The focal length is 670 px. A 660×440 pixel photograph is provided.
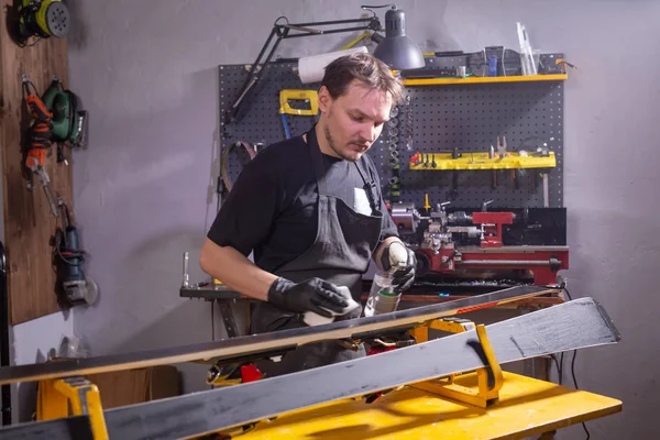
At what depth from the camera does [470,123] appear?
10.8 feet

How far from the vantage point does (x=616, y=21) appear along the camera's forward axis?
3.19 m

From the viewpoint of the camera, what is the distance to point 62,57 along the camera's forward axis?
3521mm

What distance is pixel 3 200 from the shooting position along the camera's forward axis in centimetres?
298

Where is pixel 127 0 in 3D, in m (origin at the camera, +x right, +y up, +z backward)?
(-1.06, 1.15, -3.52)

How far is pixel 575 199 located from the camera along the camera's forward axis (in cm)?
324

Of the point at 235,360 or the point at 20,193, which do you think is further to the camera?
the point at 20,193

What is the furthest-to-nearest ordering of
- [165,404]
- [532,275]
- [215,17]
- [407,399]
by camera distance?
[215,17] → [532,275] → [407,399] → [165,404]

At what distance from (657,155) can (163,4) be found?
2.56 metres

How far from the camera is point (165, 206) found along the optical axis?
11.6ft

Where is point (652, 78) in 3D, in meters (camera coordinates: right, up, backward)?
(1.52, 0.66, -3.17)

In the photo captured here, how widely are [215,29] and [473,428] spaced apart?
8.83 ft

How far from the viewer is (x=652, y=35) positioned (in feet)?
10.4

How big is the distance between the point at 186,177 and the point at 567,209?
1.90 meters

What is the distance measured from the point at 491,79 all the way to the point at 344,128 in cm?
145

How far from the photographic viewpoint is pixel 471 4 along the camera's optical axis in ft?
10.8

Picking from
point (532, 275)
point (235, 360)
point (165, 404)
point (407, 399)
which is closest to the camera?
point (165, 404)

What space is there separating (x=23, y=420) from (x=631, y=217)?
2982 millimetres

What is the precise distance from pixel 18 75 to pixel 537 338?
264cm

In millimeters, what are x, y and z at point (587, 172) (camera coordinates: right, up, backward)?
(1235, 229, -3230)

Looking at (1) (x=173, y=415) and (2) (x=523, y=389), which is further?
(2) (x=523, y=389)

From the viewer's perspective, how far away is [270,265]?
6.29 ft
